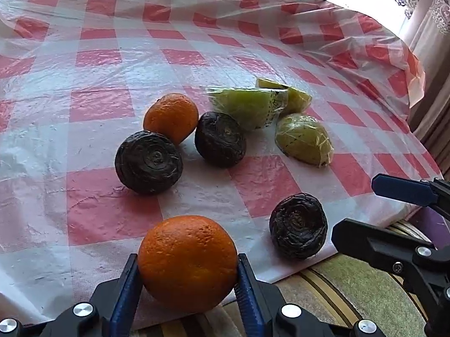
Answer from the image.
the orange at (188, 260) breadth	4.1 centimetres.
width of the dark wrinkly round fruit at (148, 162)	4.0 centimetres.
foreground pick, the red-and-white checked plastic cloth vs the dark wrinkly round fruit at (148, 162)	The dark wrinkly round fruit.
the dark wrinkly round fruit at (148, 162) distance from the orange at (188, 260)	7.2 centimetres.
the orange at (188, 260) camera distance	9.8 centimetres.
